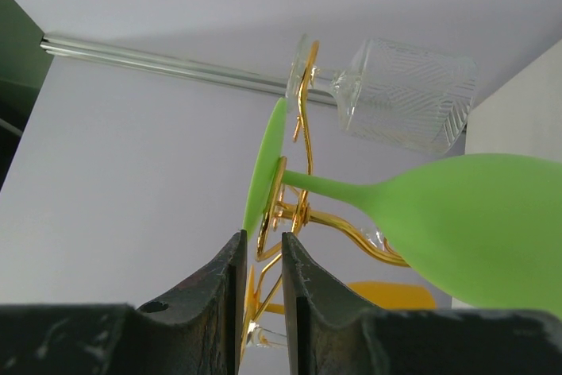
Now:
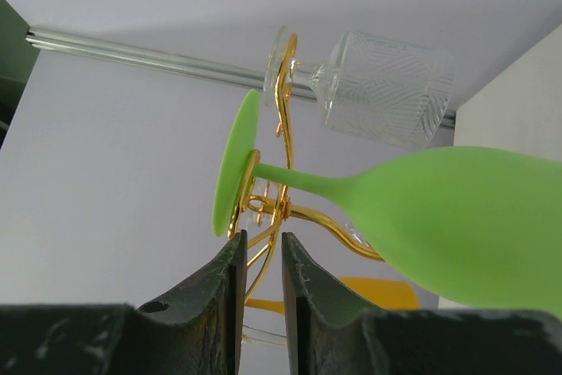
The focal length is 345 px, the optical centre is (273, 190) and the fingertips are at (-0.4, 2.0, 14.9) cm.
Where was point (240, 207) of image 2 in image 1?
[270, 214]
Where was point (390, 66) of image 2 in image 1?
[413, 72]
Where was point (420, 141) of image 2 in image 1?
[441, 147]
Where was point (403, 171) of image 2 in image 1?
[432, 177]
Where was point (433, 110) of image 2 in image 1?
[456, 115]
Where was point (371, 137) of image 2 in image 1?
[393, 143]
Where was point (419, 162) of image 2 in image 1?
[448, 169]
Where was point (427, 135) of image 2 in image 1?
[450, 141]
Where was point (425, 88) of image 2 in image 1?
[446, 94]
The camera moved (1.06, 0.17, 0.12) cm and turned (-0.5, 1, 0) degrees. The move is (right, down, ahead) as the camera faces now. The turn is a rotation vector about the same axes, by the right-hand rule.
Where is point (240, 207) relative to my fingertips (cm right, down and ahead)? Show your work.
Match in image 1: (270, 214)
Lens distortion: small
Corrected for the turn = (270, 214) rotated by (0.5, -1, 0) degrees = (264, 211)
Shift in x = 264 - 240 = 24 px
Pixels from centre = 264 - 273 = -9 px
Depth = (focal length * move right - pixels from centre * move ahead) / shift = (345 * 1.06 - (-9) * 0.12) / 24 = (365.7 - (-1.08)) / 24 = 366.78 / 24 = 15.3 cm
Right of the camera = (x - centre x) * depth / focal length = (240 - 273) * 15.3 / 345 = -1.5 cm
Down from the camera = (y - centre y) * depth / focal length = (207 - 190) * 15.3 / 345 = 0.8 cm
Offset = (right, down, depth) - fingertips = (-1.5, 0.8, 15.3) - (-0.4, 2.0, 14.9) = (-1.1, -1.2, 0.4) cm
Between the fingers? maybe
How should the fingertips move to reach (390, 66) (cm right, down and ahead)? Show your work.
Match in image 1: (413, 72)
Lens distortion: small
Corrected for the turn = (413, 72) rotated by (0.5, -1, 0) degrees = (406, 69)
Shift in x = 406 - 390 = 16 px
Pixels from centre = 406 - 273 = 133 px
Depth = (focal length * move right - pixels from centre * move ahead) / shift = (345 * 1.06 - 133 * 0.12) / 16 = (365.7 - 15.96) / 16 = 349.74 / 16 = 21.9 cm
Right of the camera = (x - centre x) * depth / focal length = (390 - 273) * 21.9 / 345 = 7.4 cm
Down from the camera = (y - centre y) * depth / focal length = (66 - 190) * 21.9 / 345 = -7.9 cm
Offset = (right, down, depth) - fingertips = (7.4, -7.9, 21.9) - (-0.4, 2.0, 14.9) = (7.8, -9.9, 7.0) cm
Between the fingers? no
